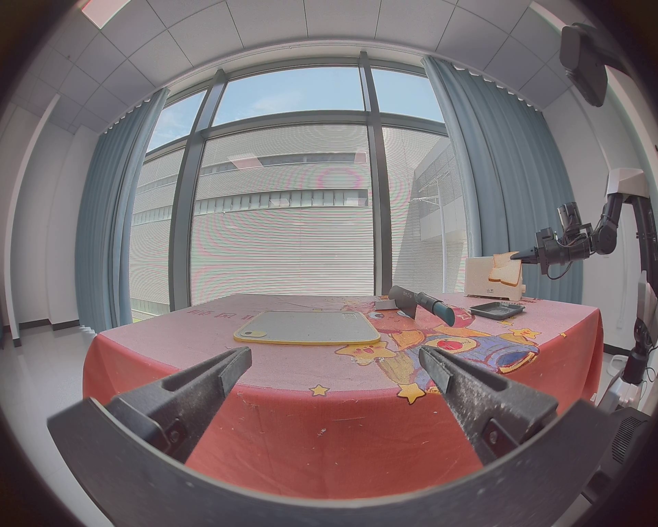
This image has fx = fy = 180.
(1) Point column 422, row 262 or point column 396, row 311, which one's closer?
Solution: point column 396, row 311
(2) What depth does the camera see point column 401, row 114 at?
Solution: 94.3 centimeters
(3) How much distance separates the camera from point column 405, row 252?
Solution: 101.2 centimeters
(4) What's the distance from my viewpoint to point column 242, row 208?
Solution: 101.5 centimeters
(5) Which of these is closer to the viewer: point column 415, row 324 or point column 199, row 138?
Solution: point column 415, row 324
(6) What's the 3D distance point column 415, row 324 to point column 401, row 114?
Solution: 133.3 centimeters
